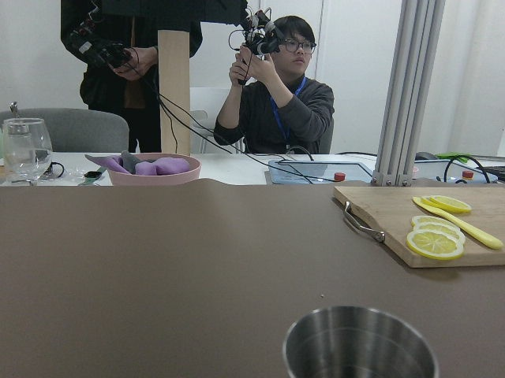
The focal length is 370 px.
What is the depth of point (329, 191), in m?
0.643
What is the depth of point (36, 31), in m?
2.089
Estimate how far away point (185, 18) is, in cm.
108.3
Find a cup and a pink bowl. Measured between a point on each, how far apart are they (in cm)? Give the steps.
Cup: at (348, 348), depth ≈ 23.9 cm
Pink bowl: at (120, 179), depth ≈ 70.8 cm
Difference across the image ≈ 34.2 cm
Depth difference = 70.8 − 23.9 = 46.9 cm
Total distance = √(difference across the image² + depth difference²) = √(34.2² + 46.9²) = 58.0 cm
